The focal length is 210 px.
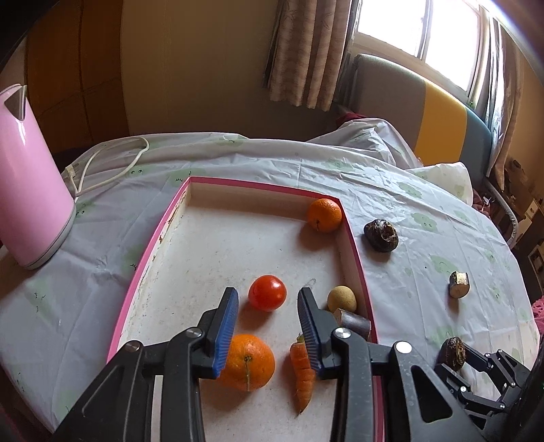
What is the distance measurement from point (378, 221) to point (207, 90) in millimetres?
1223

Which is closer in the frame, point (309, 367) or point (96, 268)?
point (309, 367)

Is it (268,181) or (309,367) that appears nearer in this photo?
(309,367)

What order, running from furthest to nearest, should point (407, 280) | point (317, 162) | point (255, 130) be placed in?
point (255, 130) > point (317, 162) > point (407, 280)

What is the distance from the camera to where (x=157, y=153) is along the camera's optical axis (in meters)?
0.318

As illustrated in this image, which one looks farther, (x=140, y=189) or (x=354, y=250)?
(x=140, y=189)

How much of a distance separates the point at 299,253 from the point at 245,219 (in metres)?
0.071

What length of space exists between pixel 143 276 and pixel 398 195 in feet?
1.318

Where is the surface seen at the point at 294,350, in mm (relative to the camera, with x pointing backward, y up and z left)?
(-134, -80, -20)

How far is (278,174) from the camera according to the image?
0.306m

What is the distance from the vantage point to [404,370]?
0.160 feet

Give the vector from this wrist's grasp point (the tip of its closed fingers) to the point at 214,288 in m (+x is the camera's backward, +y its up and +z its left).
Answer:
(-0.044, -0.010, 0.045)

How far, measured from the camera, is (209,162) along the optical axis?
1.024 ft

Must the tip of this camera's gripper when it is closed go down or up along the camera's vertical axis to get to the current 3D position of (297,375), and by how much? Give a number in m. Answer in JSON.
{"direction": "down", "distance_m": 0.063}

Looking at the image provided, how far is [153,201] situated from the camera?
0.796 feet

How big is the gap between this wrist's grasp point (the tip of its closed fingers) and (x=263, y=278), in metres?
0.030

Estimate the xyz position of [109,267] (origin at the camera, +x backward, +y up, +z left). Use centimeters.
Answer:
(-17.3, -3.2, 16.6)

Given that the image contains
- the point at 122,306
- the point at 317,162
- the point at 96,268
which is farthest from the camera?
the point at 317,162

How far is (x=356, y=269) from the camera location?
0.594 feet

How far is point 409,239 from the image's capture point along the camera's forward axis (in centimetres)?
26.0

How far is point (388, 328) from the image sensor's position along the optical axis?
0.167 metres

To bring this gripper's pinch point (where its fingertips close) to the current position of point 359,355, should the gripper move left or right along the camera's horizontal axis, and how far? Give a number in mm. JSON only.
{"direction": "right", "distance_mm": 33}

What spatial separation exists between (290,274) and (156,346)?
143mm

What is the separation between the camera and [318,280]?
0.639 feet

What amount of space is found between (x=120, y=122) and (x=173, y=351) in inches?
66.36

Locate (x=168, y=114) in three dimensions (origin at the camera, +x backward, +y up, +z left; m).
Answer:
(-1.102, 0.820, 0.656)
